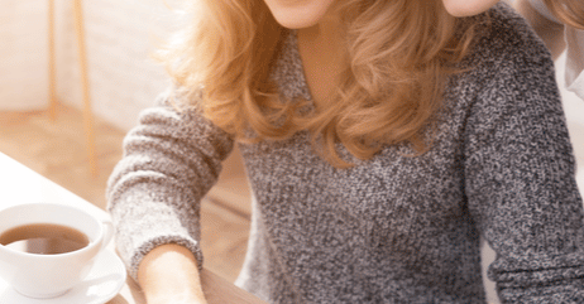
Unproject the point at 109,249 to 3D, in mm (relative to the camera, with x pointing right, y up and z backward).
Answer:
(-195, -104, -832)

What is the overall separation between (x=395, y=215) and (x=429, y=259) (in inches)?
3.3

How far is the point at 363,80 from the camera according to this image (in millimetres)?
923

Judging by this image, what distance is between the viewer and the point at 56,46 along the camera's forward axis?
3.10 meters

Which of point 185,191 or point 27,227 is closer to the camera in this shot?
point 27,227

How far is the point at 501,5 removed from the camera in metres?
0.96

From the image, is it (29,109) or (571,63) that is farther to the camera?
(29,109)

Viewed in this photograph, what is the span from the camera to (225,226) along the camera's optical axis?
2402mm

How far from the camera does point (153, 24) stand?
2683 mm

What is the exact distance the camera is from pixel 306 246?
1009mm

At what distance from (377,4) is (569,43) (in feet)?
0.70

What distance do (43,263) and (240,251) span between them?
1.62 m

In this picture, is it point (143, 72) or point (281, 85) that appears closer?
point (281, 85)

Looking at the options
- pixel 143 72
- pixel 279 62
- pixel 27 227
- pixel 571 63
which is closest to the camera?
pixel 27 227

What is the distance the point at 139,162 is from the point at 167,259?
8.3 inches

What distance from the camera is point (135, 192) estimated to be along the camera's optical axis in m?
0.91

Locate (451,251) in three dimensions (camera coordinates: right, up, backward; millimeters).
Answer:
(191, -120, -984)

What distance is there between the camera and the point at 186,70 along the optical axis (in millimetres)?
1031

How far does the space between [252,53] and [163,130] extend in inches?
6.0

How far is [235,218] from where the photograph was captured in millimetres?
2456

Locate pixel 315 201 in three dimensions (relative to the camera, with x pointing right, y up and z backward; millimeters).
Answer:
(27, -60, -980)

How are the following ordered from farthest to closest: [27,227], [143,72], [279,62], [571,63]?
[143,72] > [279,62] > [571,63] > [27,227]

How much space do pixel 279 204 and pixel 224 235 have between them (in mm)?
1362
